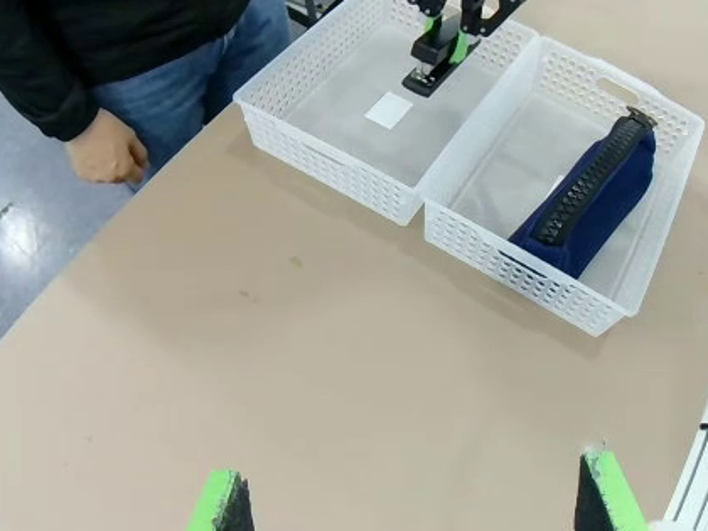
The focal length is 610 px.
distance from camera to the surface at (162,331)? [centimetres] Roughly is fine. Close to 53 centimetres.
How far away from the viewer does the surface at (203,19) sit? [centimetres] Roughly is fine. 70 centimetres or so.
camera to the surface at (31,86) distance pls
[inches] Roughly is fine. The camera is 23 inches from the surface at (31,86).
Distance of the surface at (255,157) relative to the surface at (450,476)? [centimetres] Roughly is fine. They're about 38 centimetres apart.
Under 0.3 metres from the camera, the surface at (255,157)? No.
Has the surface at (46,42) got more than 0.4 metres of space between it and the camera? Yes.
